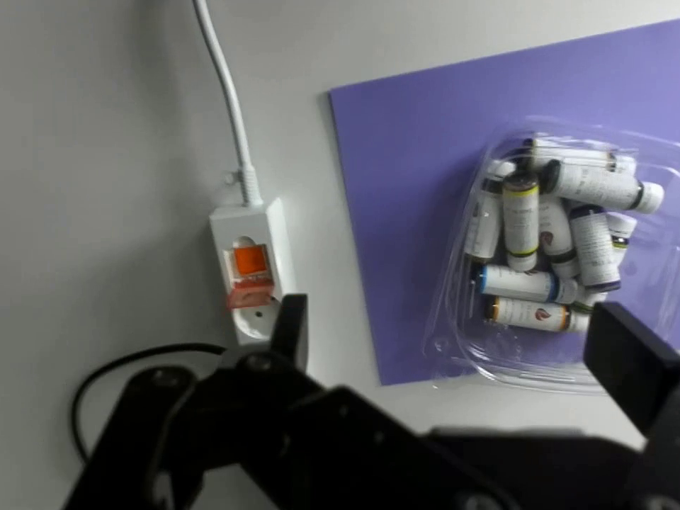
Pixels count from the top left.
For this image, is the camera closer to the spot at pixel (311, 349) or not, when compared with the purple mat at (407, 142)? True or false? false
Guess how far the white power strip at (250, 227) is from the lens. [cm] ~38.8 cm
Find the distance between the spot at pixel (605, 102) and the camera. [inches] ~14.8 in
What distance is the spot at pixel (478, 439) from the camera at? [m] ~0.093 m
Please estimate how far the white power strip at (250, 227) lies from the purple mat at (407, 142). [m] ~0.136 m
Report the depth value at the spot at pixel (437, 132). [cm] ~39.2 cm
